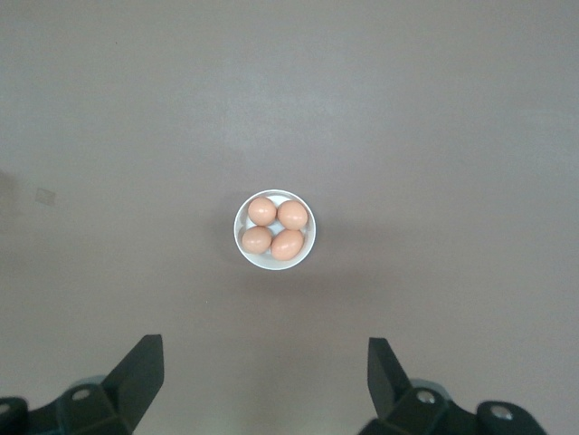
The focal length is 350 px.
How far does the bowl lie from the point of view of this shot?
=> 20.8 inches
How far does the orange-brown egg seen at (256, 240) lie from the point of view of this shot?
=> 20.0 inches
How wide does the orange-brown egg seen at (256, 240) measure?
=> 1.7 inches
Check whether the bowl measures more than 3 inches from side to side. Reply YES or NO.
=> YES
